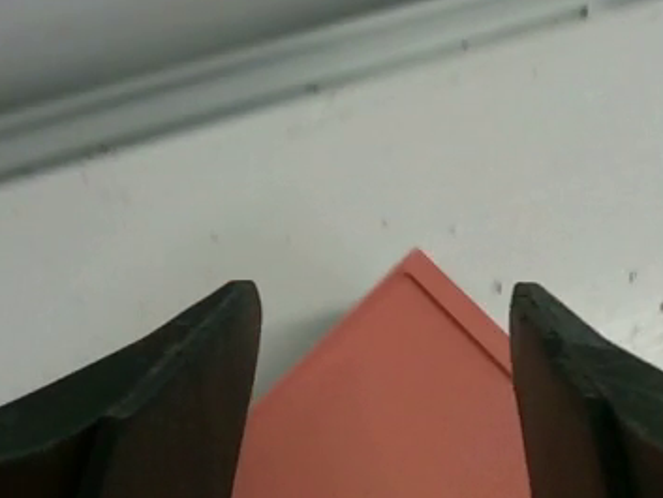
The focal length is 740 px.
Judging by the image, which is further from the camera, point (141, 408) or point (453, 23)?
point (453, 23)

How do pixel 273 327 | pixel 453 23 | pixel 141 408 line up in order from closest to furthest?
1. pixel 141 408
2. pixel 273 327
3. pixel 453 23

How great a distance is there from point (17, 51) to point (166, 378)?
431 mm

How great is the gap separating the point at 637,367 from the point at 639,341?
15.05 inches

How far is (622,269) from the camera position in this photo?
0.451m

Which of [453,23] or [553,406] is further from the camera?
[453,23]

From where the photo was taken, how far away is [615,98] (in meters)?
0.480

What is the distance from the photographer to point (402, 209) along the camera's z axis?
46.4cm

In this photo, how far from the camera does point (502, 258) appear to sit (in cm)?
45.5

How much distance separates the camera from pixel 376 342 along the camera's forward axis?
301 millimetres

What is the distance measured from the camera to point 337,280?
1.486ft

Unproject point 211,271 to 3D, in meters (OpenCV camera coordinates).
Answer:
(-0.072, 0.013, 0.456)

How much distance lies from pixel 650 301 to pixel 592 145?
0.109m

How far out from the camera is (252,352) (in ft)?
0.486

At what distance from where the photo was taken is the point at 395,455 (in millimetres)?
291

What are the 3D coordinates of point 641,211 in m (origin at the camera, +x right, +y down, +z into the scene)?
(0.202, -0.024, 0.460)

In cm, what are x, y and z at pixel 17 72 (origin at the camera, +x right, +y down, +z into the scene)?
(-20.0, -11.4, 48.7)

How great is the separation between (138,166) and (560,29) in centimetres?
29.9

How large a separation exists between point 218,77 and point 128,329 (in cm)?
17.7

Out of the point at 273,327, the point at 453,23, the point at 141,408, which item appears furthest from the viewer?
the point at 453,23

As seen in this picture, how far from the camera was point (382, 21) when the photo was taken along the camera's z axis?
1.674 ft

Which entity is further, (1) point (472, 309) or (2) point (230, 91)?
(2) point (230, 91)

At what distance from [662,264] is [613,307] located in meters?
0.045
